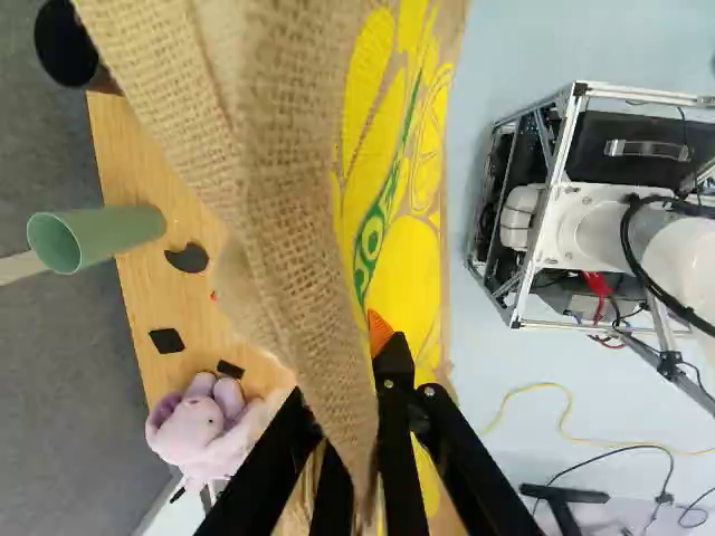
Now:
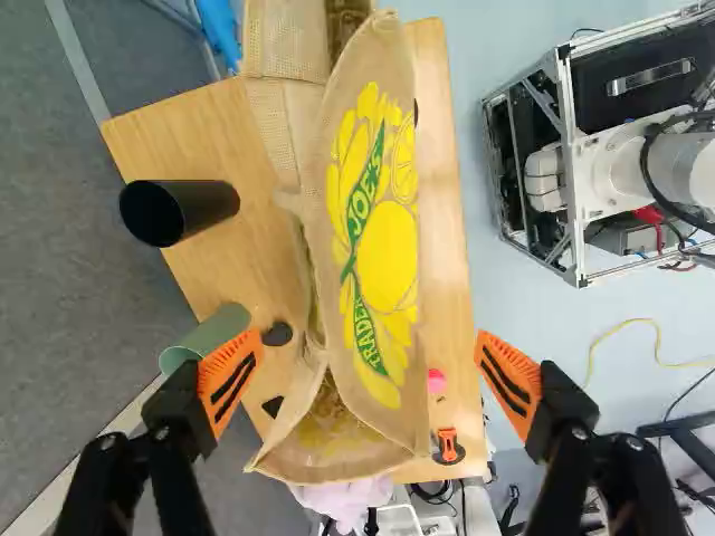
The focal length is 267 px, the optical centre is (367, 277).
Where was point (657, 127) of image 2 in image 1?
[637, 200]
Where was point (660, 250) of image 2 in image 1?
[596, 321]
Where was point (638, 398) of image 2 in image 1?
[532, 456]
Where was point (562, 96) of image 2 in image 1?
[562, 134]
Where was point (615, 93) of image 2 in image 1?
[611, 153]
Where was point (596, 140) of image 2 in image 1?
[576, 189]
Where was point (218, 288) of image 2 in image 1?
[139, 181]
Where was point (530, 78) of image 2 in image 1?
[542, 110]
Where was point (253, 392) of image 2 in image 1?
[143, 309]
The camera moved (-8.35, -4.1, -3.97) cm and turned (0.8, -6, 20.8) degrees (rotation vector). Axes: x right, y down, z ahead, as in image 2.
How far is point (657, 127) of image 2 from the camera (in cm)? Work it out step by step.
Same point in image 1: (637, 200)
Lens distortion: too large to triangulate
Depth by eye ≈ 52.9 cm
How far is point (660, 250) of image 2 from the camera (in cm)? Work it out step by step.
Same point in image 1: (596, 321)
Lens distortion: too large to triangulate
Depth by eye ≈ 69.3 cm
